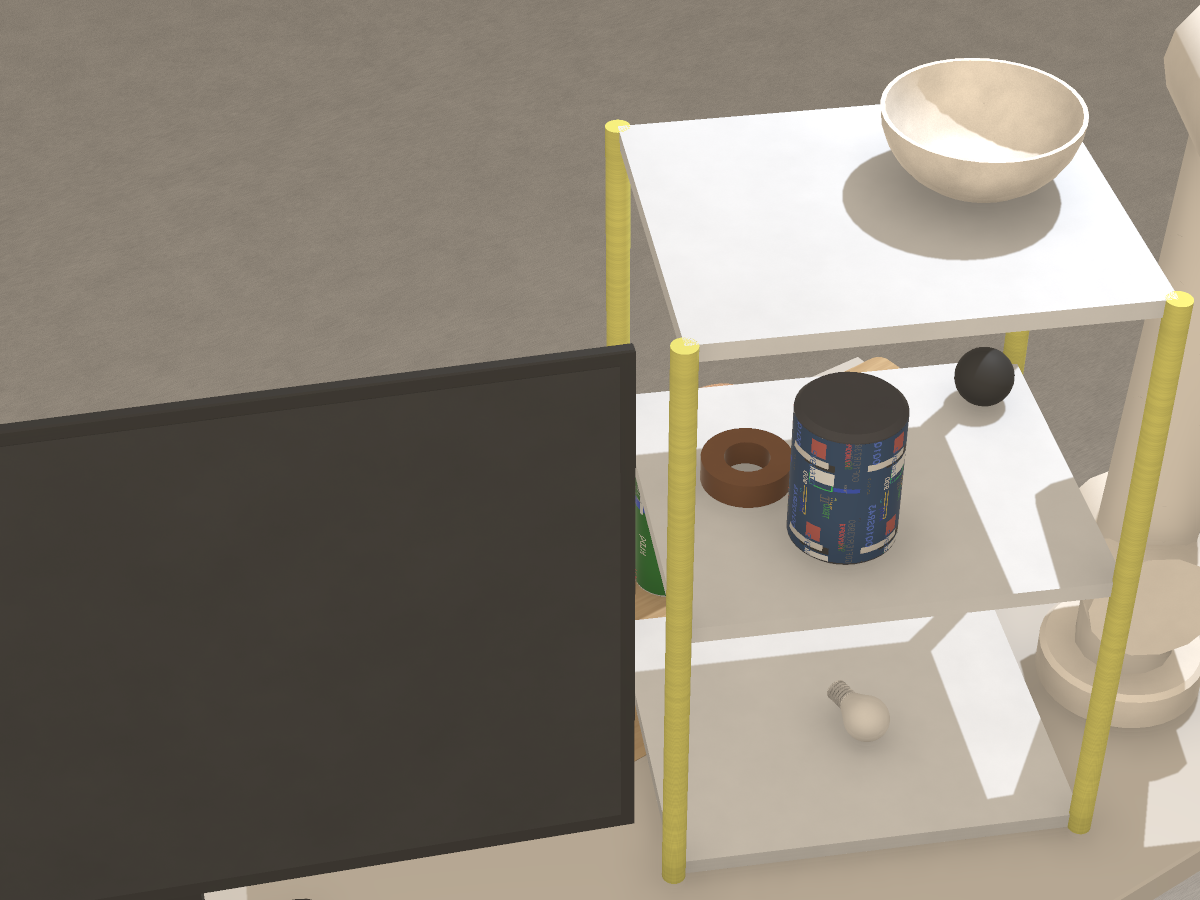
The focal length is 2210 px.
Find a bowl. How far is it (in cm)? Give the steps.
Location: (982, 127)
Opposite edges: (884, 130), (1085, 130)
Apparent size = 1085 - 884 = 201 px
True size ≈ 12.9 cm
Distance from the camera = focal length · true size / apparent size = 2210 · 12.9 / 201 = 141.8 cm
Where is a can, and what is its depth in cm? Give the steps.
Location: (846, 467)
Opposite edges: (836, 563), (855, 372)
Apparent size = √((855 - 836)² + (563 - 372)²) = 192 px
True size ≈ 12.6 cm
Distance from the camera = focal length · true size / apparent size = 2210 · 12.6 / 192 = 145.0 cm
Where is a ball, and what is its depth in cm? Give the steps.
Location: (984, 376)
Opposite edges: (954, 376), (1014, 376)
Apparent size = 1014 - 954 = 60 px
True size ≈ 4.2 cm
Distance from the camera = focal length · true size / apparent size = 2210 · 4.2 / 60 = 154.7 cm
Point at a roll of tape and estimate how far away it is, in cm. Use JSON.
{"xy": [745, 482], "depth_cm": 149.8}
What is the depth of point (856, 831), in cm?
157.6
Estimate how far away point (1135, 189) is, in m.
3.457
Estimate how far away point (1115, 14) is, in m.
3.904
